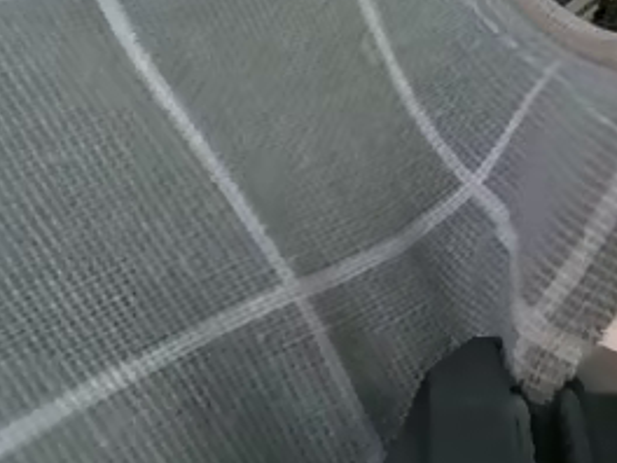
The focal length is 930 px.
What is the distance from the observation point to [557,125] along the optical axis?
0.090m

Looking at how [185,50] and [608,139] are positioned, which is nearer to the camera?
[608,139]

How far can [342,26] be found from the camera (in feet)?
0.384

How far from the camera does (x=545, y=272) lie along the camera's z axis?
79 millimetres

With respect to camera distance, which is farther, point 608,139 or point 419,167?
point 419,167

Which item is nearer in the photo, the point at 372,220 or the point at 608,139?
the point at 608,139

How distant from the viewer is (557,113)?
0.303 ft

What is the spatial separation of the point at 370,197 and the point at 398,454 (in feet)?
0.145

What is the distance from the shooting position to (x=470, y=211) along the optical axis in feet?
0.335

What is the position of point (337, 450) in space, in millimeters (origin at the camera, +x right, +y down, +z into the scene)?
(3, 23, 96)

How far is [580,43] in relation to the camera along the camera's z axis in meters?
0.099

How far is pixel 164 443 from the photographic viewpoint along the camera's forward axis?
0.088 m

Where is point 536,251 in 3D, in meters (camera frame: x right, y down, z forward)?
(0.021, 0.002, 0.081)

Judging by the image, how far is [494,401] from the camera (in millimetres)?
72

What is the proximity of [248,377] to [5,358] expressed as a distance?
23 mm

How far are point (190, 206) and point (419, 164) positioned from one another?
0.091 feet

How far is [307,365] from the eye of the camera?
0.321 feet

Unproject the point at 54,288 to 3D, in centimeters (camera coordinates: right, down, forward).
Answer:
(-2.4, 0.6, 9.3)

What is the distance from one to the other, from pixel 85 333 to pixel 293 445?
0.076ft

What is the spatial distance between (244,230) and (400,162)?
21mm
